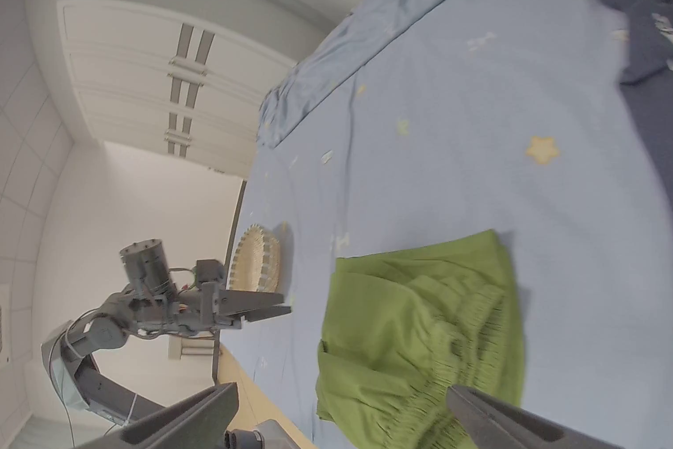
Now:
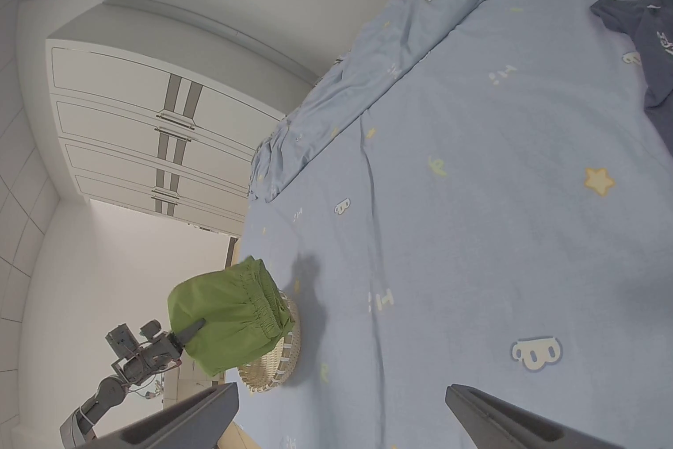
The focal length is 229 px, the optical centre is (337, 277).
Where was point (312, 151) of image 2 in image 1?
[312, 102]
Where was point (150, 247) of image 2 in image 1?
[163, 187]
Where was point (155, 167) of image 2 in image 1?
[168, 111]
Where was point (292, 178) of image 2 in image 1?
[294, 127]
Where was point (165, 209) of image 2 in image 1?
[178, 151]
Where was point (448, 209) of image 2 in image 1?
[401, 166]
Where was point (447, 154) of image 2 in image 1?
[413, 115]
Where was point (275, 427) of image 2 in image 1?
[254, 350]
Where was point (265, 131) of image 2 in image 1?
[278, 77]
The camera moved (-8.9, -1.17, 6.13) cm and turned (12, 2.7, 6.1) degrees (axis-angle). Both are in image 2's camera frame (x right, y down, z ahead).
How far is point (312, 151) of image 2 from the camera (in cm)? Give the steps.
In image 1: (312, 102)
Lens distortion: too large to triangulate
Depth ≈ 68.7 cm
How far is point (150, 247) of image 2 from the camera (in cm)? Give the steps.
In image 1: (163, 187)
Lens distortion: too large to triangulate
Depth ≈ 270.2 cm
